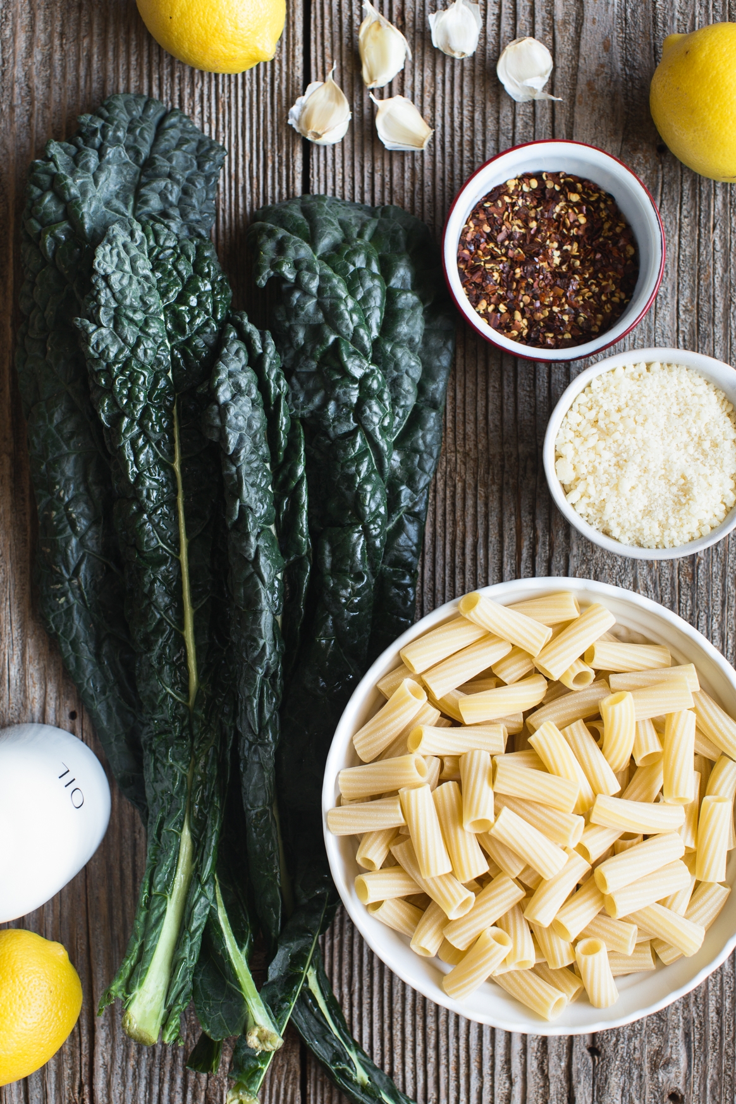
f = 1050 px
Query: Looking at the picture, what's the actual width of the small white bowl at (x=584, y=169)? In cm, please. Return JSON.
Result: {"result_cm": 10.5}
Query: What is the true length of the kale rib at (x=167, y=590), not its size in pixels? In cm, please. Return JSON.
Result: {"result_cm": 37.5}
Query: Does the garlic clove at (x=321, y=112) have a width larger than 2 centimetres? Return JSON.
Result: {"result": true}
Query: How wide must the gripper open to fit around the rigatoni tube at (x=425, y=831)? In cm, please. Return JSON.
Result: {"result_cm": 1.3}
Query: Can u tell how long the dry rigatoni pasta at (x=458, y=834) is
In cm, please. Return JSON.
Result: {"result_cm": 4.2}
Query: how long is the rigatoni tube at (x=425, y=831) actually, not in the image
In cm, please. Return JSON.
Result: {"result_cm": 3.8}
